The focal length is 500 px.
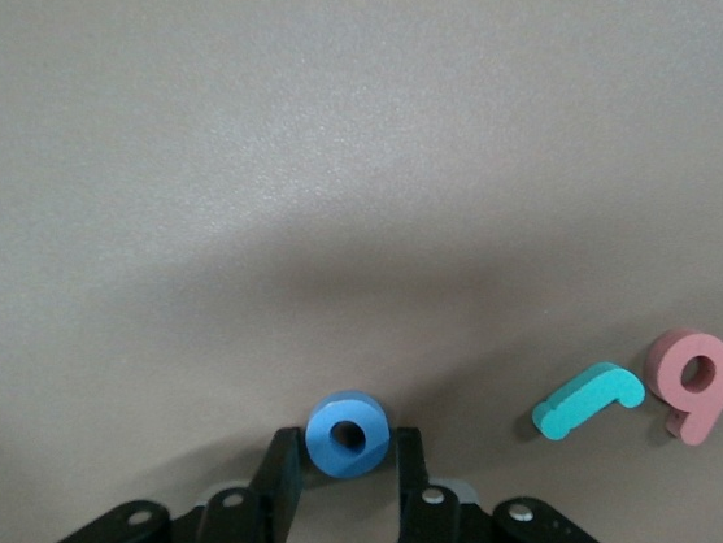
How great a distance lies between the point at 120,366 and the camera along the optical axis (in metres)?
0.15

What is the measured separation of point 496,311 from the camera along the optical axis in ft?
0.50

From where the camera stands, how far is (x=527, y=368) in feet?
0.51

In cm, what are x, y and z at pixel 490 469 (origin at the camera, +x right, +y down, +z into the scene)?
(4.1, 6.3, 15.8)

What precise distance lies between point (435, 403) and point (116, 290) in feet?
0.34

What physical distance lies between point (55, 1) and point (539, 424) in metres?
0.19

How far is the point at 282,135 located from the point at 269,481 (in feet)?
0.31

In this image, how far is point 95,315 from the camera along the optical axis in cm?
15.3

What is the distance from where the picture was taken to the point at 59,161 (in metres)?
0.15

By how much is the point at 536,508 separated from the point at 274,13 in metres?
0.14

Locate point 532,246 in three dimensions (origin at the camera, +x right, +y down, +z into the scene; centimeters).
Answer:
(5.2, -0.8, 15.1)

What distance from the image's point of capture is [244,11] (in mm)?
143

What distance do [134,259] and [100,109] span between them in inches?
1.73

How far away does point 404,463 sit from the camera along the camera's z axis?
13.7 cm

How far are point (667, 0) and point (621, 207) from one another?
0.06 metres

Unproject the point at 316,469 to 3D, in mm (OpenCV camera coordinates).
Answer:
(-14, 62, 159)

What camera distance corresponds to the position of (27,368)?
0.15m

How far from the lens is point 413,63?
14.5 centimetres
